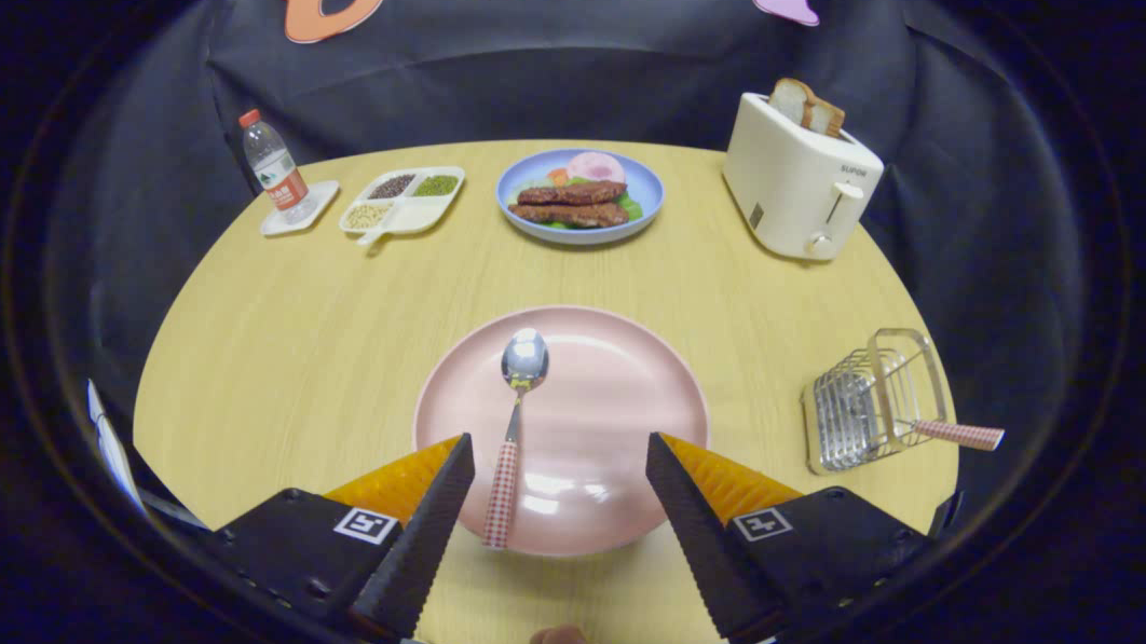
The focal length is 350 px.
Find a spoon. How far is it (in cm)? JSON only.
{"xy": [523, 357], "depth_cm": 26.2}
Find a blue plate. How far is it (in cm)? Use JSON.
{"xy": [529, 170], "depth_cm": 44.5}
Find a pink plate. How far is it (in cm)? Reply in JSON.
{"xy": [619, 392], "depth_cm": 25.4}
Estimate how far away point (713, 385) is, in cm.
26.1
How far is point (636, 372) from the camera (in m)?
0.263
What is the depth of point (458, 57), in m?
0.480
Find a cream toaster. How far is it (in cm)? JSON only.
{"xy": [802, 176], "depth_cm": 27.1}
